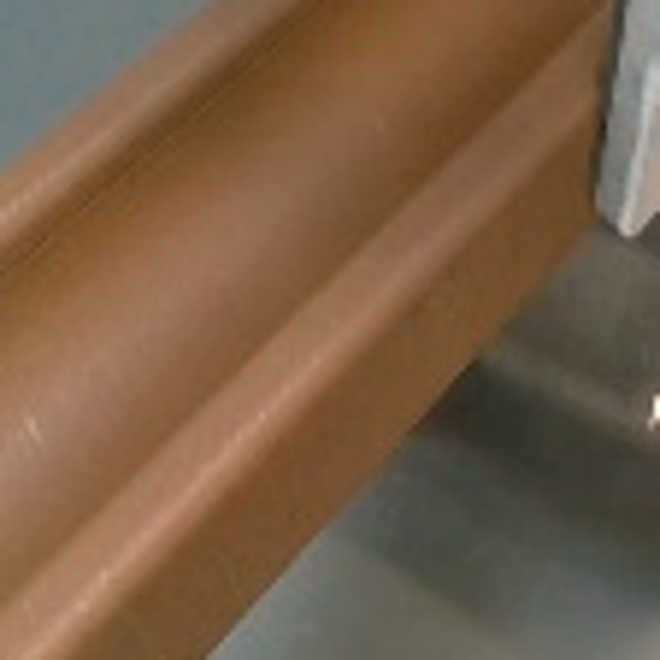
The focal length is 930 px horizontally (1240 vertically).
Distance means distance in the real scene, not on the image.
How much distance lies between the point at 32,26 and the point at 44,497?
0.919 ft

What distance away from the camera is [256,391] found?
4.58 inches

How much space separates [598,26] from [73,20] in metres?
0.277

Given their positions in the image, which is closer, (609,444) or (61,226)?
(61,226)

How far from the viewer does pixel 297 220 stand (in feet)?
0.445

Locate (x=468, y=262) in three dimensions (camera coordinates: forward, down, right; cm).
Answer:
(12.5, -0.7, 1.9)

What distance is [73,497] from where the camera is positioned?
122mm

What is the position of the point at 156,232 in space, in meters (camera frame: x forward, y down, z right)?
(0.131, -0.010, -0.024)

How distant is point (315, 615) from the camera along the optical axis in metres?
0.282

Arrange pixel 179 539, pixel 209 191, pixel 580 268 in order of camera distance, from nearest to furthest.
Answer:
pixel 179 539, pixel 209 191, pixel 580 268

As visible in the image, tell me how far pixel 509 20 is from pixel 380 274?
2.01 inches

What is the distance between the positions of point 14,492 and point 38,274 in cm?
2.2

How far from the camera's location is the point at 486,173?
0.414 feet

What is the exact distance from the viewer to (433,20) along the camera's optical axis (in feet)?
0.485

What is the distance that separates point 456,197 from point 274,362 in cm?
3.0

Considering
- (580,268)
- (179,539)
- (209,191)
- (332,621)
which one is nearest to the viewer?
(179,539)

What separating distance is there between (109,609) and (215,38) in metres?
0.062

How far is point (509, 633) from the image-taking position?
0.276 meters

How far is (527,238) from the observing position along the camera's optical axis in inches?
5.18

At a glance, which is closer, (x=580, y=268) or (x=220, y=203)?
(x=220, y=203)

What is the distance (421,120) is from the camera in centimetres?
14.3

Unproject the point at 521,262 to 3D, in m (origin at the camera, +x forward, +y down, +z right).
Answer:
(0.133, -0.007, 0.028)

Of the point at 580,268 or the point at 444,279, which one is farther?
the point at 580,268
